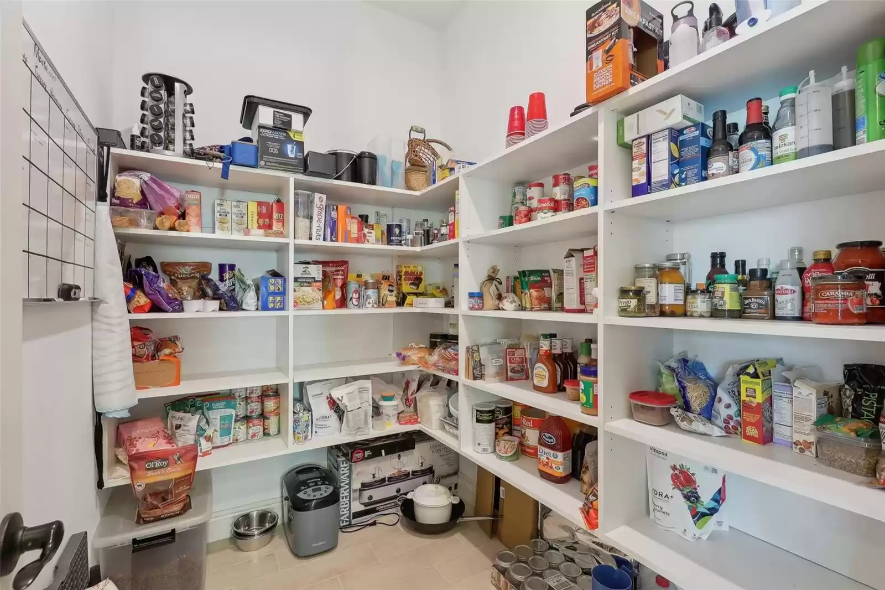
Prompt: For the surface at <266, 333> and the white plastic lid at <126, 508>, which is farther from the camera?
(A) the surface at <266, 333>
(B) the white plastic lid at <126, 508>
Response: (A) the surface at <266, 333>

Prompt: The whiteboard calendar vs the white hanging towel, which is nearer the lens?
(A) the white hanging towel
(B) the whiteboard calendar
Response: (B) the whiteboard calendar

Prompt: Need depth of the surface at <569, 76> from the camera.
(A) 0.8 m
(B) 0.4 m
(C) 0.2 m
(D) 1.6 m
Response: (D) 1.6 m

Prompt: How do the surface at <382, 461> and the surface at <510, 371> compare, which is closer to the camera?
(A) the surface at <510, 371>
(B) the surface at <382, 461>
Response: (A) the surface at <510, 371>

Prompt: Find the distance between the whiteboard calendar at <56, 180> and the surface at <382, 461>.
(A) 0.7 m
(B) 1.5 m
Response: (B) 1.5 m

